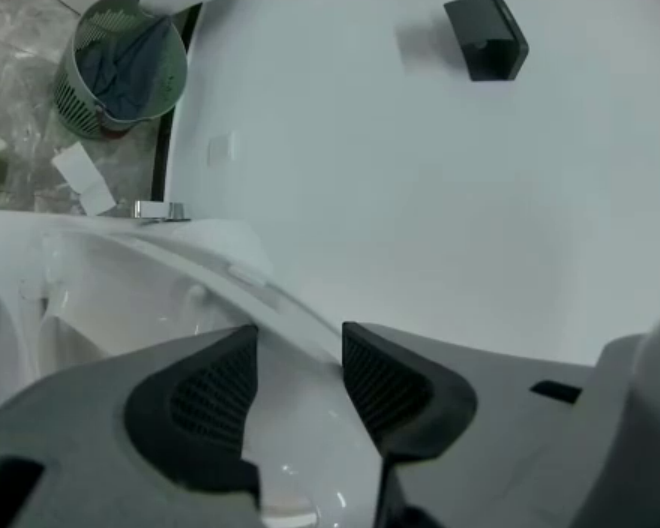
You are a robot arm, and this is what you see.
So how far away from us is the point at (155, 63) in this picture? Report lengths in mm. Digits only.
370
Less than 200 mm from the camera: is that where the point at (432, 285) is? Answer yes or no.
no
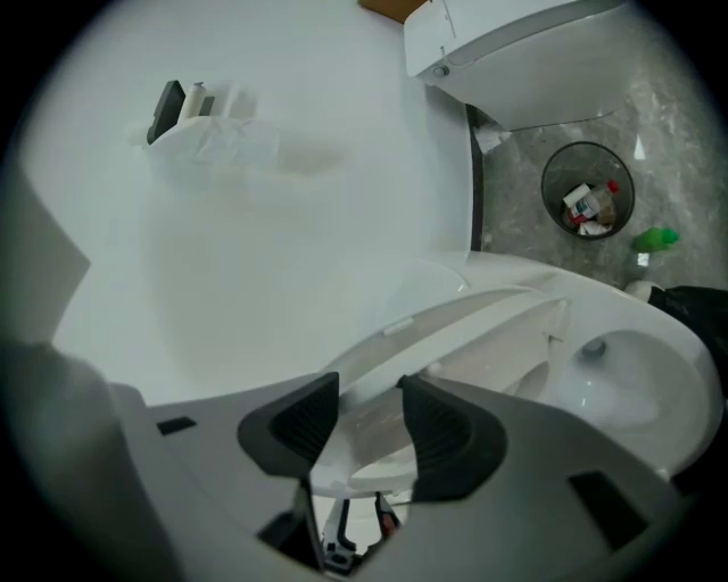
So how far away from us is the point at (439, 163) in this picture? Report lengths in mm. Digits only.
517
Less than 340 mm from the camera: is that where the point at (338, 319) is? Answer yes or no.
no
